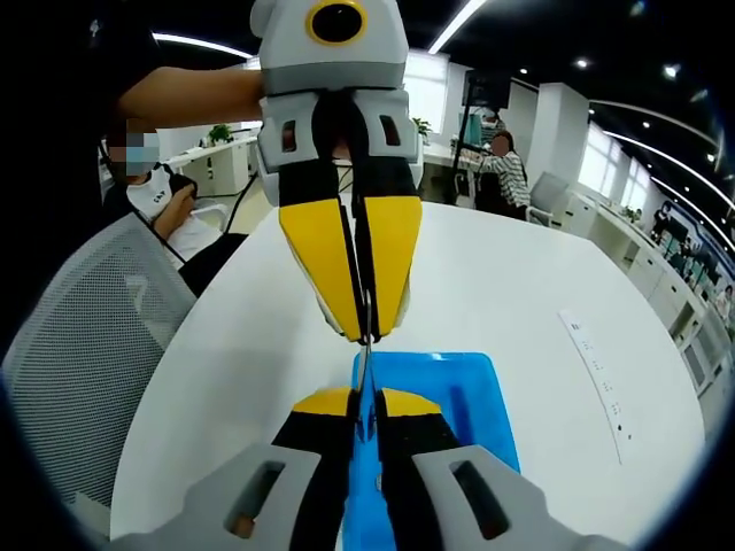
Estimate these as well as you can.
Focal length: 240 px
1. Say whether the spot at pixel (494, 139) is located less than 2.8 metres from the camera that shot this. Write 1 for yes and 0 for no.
1
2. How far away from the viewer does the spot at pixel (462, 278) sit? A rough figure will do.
~0.4 metres
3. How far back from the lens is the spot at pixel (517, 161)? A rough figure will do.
~1.6 metres
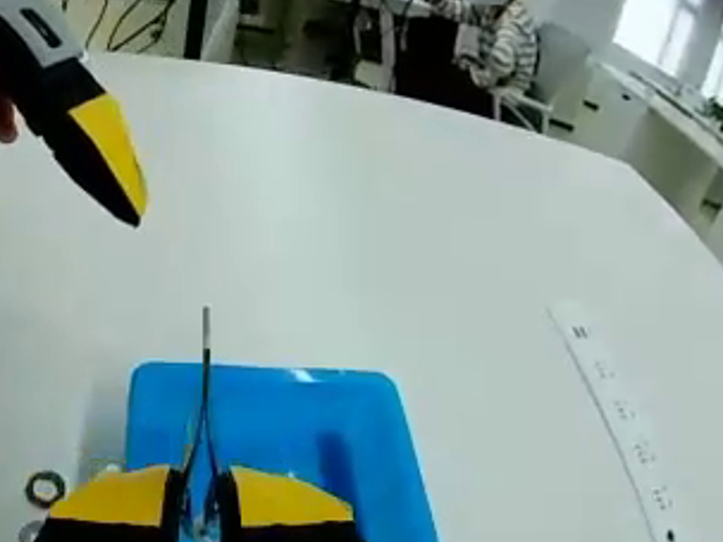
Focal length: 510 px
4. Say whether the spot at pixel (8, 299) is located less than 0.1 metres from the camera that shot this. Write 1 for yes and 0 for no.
0
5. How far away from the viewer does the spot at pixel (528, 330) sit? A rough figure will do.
~0.4 metres
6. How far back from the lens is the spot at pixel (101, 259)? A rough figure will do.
~0.3 metres
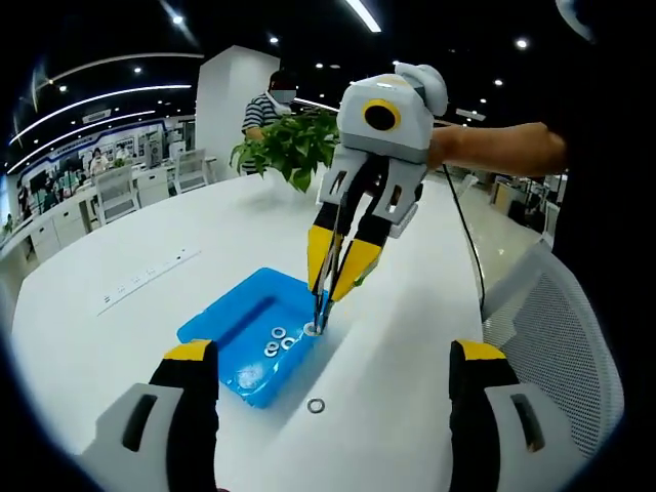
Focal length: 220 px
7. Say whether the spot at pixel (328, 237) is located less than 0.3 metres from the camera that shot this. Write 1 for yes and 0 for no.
1
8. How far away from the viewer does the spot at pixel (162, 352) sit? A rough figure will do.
~0.2 metres
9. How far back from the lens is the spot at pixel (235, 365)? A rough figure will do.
~0.2 metres
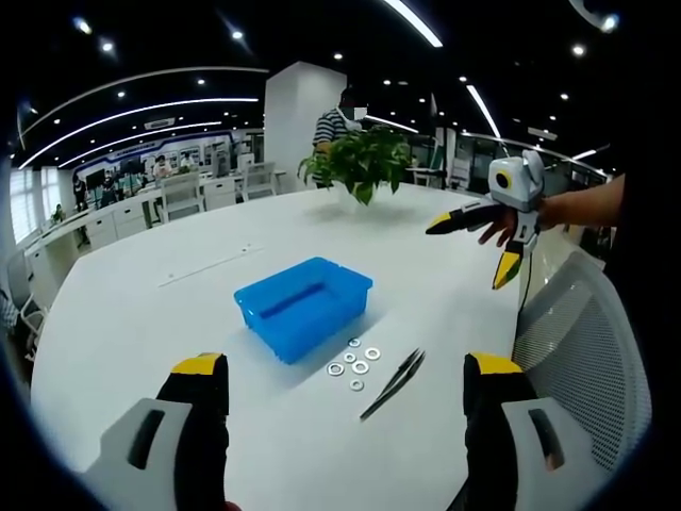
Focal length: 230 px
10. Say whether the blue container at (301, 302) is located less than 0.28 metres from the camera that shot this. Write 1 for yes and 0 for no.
0
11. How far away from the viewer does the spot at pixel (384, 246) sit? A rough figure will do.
~0.6 metres
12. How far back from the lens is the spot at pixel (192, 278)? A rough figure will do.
~0.4 metres
